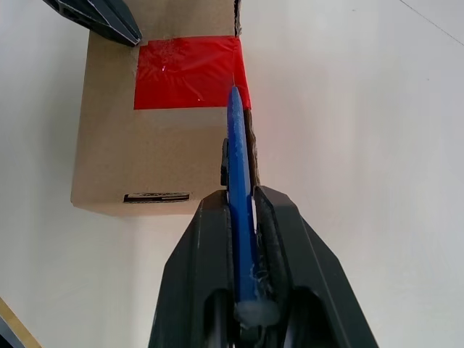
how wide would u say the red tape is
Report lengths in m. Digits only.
0.059
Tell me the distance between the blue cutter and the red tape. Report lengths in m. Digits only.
0.088
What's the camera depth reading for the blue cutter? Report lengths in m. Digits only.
0.089
